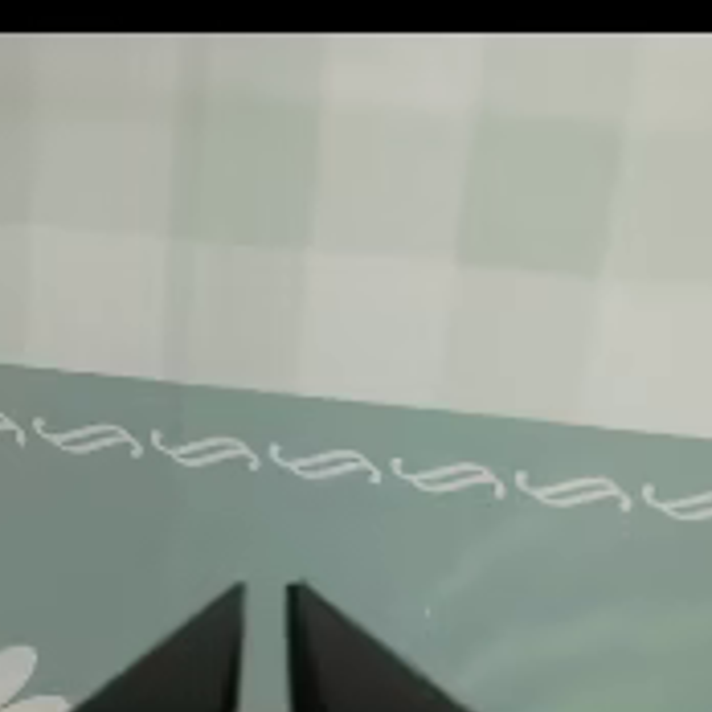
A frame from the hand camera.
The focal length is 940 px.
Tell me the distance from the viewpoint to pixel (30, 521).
283 millimetres

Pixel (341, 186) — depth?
269 millimetres

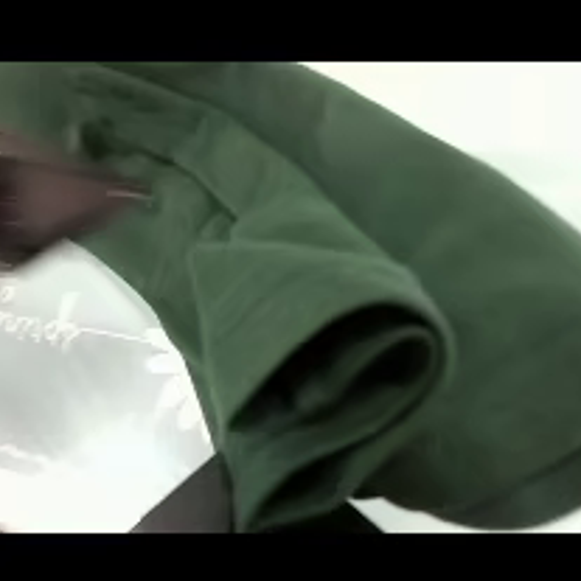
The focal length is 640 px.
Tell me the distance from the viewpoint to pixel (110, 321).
477 millimetres

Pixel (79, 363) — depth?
494 millimetres

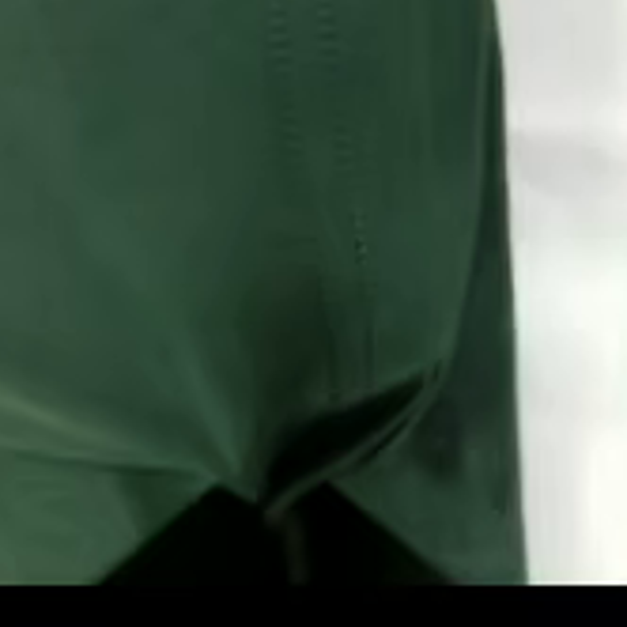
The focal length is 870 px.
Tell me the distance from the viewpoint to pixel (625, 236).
156 millimetres

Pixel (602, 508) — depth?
185 millimetres

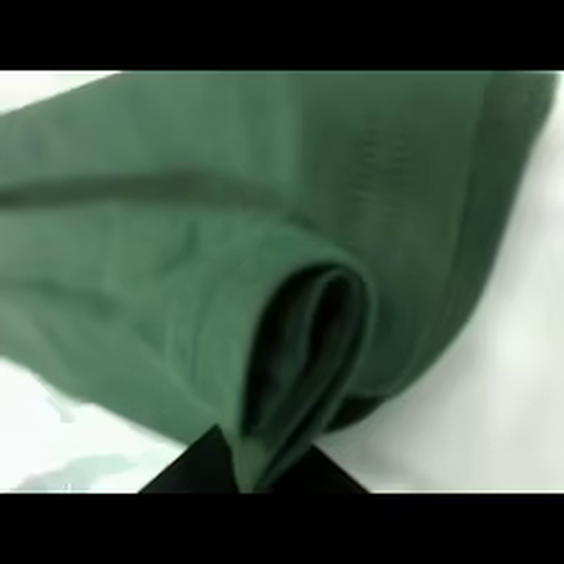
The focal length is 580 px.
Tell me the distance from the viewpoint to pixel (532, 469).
175 millimetres

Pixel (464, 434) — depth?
186 millimetres

